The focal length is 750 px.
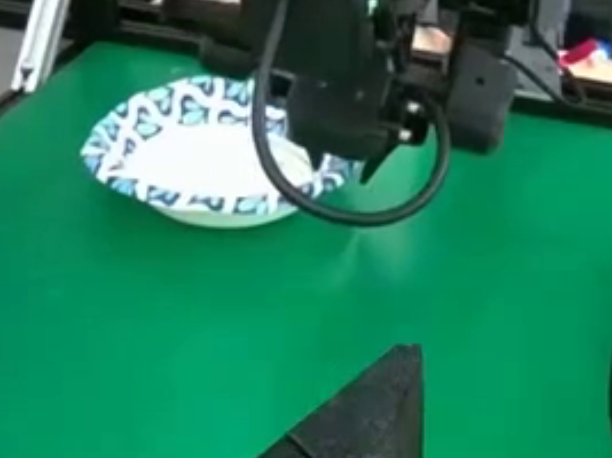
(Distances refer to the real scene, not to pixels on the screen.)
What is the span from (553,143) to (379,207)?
198mm

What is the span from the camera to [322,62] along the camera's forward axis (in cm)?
35.1

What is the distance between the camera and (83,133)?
0.635 metres

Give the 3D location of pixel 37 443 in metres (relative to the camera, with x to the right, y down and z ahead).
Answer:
(-0.127, 0.104, 0.390)

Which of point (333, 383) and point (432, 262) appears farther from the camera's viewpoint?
point (432, 262)

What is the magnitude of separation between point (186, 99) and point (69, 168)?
100 millimetres

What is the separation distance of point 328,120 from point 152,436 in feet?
0.594

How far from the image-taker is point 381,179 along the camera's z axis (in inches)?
23.26

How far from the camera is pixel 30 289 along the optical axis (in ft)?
1.583

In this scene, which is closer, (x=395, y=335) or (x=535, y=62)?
(x=395, y=335)

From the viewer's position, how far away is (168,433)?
0.392 meters

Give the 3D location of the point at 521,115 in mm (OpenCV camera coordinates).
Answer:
(203, -108, 687)

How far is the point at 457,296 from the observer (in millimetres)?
479

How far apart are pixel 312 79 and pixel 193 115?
0.881 ft

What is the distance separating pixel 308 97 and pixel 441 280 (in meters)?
0.177

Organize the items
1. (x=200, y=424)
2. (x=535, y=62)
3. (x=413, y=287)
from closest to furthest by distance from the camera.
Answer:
(x=200, y=424), (x=413, y=287), (x=535, y=62)

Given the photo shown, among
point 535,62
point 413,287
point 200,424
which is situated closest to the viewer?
point 200,424

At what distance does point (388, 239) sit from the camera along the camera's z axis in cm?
53.0

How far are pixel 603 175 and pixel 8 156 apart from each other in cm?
46.6

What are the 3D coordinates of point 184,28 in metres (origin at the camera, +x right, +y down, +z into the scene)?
(-0.113, -0.196, 0.783)

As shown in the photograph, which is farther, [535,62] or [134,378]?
[535,62]

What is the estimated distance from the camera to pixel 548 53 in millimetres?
735

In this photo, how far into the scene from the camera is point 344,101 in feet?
1.212
